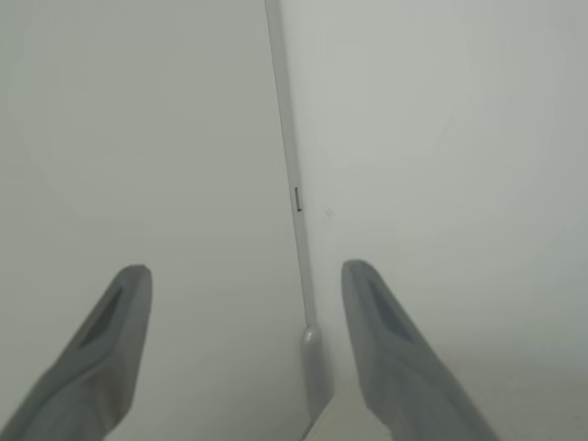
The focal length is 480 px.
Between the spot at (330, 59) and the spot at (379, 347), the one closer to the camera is the spot at (379, 347).
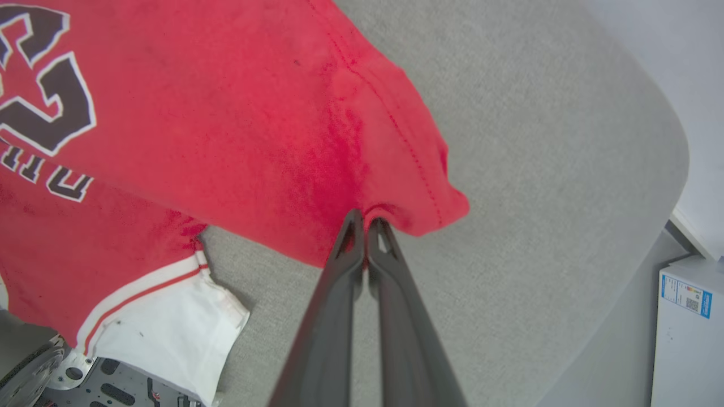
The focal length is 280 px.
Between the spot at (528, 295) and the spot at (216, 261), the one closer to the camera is the spot at (216, 261).
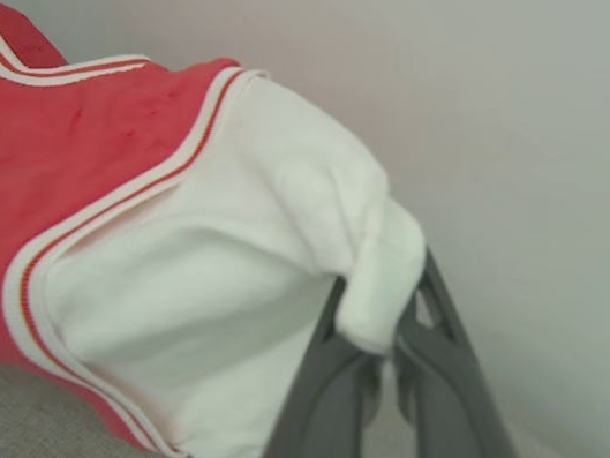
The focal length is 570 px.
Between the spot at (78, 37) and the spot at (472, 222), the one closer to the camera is the spot at (472, 222).
